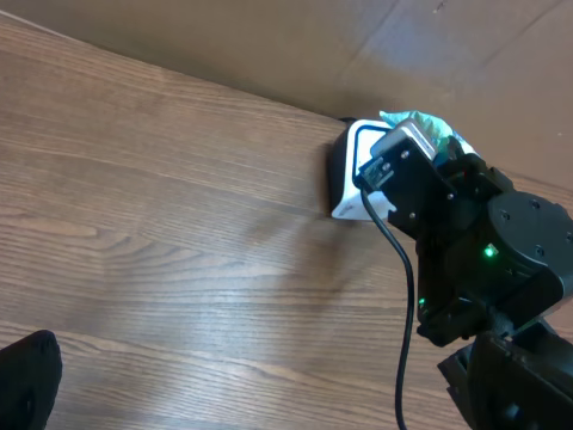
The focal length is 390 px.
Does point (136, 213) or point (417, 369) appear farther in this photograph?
point (417, 369)

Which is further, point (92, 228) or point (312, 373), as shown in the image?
point (312, 373)

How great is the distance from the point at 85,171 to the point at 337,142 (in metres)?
0.342

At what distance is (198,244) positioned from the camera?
0.496 metres

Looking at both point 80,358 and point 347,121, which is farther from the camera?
point 347,121

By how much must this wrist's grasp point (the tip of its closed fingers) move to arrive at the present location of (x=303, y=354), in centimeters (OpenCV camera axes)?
(2.9, 14.4, 40.4)

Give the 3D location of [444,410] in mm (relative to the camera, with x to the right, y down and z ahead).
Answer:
(214, 265, 538)

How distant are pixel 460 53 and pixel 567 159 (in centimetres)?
32.2

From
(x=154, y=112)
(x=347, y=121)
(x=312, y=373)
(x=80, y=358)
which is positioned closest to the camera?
(x=80, y=358)

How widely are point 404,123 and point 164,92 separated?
354 millimetres

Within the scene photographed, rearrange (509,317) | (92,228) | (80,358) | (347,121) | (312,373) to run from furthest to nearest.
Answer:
(347,121)
(312,373)
(92,228)
(80,358)
(509,317)

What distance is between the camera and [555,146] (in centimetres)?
63.2

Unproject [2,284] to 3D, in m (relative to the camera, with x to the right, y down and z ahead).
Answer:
(-0.319, 0.078, 0.410)

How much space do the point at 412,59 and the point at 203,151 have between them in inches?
11.73

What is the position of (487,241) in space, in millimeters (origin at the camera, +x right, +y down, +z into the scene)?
(127, 17, 255)

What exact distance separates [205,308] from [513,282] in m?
0.338

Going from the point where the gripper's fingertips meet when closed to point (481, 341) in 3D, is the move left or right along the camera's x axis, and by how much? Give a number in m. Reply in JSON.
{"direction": "right", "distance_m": 0.051}

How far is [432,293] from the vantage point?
31.0 cm

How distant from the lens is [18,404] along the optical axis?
0.253ft

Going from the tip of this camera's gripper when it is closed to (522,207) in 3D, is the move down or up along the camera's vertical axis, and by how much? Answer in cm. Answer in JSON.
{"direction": "up", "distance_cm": 3.9}

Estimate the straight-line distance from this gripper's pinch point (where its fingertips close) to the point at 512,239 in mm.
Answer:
208

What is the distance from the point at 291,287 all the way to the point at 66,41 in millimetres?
463

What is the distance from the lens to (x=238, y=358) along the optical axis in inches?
18.50

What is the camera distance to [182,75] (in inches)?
22.10

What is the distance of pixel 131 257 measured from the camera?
46.4 centimetres

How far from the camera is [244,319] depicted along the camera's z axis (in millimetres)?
487

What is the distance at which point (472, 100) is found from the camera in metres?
0.559
